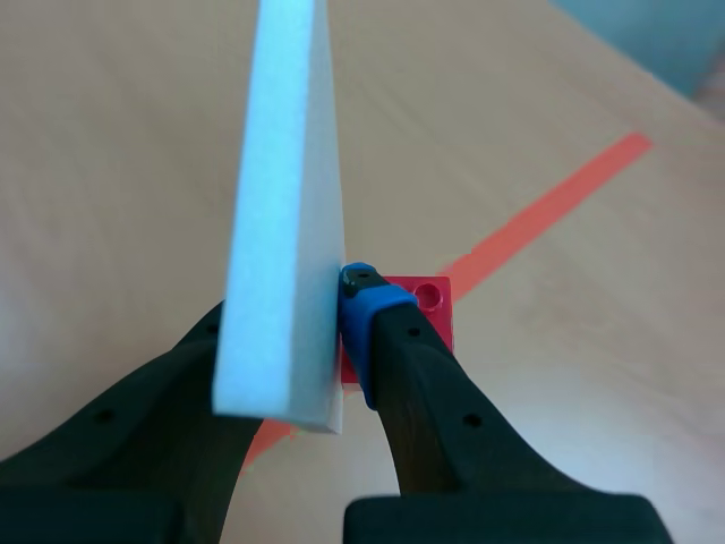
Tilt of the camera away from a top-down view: 31°
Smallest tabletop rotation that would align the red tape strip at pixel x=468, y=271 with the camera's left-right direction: 40°
